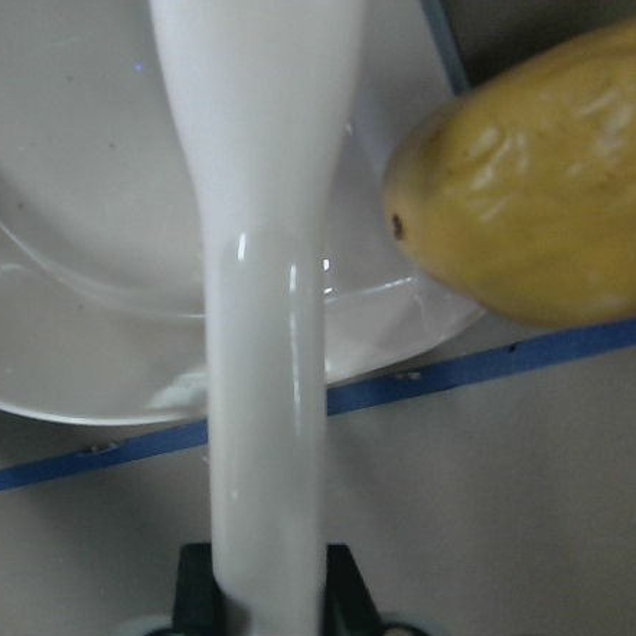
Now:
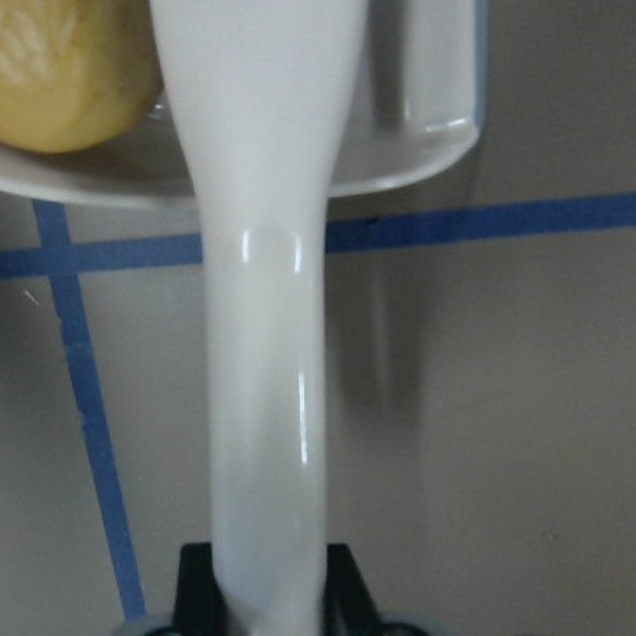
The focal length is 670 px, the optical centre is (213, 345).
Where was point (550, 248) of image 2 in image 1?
out of view
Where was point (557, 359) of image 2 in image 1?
out of view
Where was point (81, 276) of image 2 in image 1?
hidden
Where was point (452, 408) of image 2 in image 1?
out of view
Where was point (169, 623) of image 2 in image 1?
on the gripper
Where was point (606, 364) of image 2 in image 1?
out of view
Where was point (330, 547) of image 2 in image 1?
on the gripper
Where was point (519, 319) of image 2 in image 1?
out of view
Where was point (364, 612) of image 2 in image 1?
on the gripper
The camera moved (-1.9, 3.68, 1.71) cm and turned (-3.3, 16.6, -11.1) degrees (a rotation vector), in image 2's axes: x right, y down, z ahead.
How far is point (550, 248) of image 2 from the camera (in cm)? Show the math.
Match in image 1: out of view, so can't triangulate
Depth by eye ≈ 19.5 cm
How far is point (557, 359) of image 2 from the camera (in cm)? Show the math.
Match in image 1: out of view, so can't triangulate
Depth by eye ≈ 20.9 cm
